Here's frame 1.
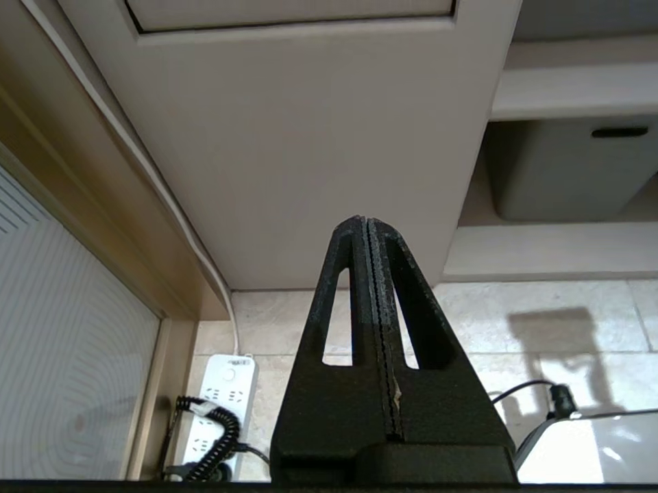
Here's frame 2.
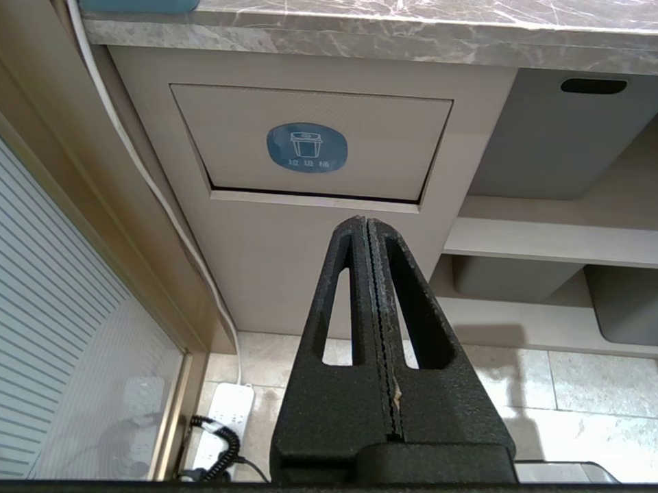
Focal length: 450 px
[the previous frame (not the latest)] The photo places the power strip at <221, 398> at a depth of 79.1 centimetres.
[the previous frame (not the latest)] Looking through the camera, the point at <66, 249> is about 53.7 centimetres away.
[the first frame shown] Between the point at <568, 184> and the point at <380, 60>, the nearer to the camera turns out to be the point at <380, 60>.
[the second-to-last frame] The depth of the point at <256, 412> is 80.5 centimetres.
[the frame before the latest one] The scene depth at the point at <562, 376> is 79.4 centimetres.
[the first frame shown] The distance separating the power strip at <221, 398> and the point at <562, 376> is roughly 60.3 centimetres.
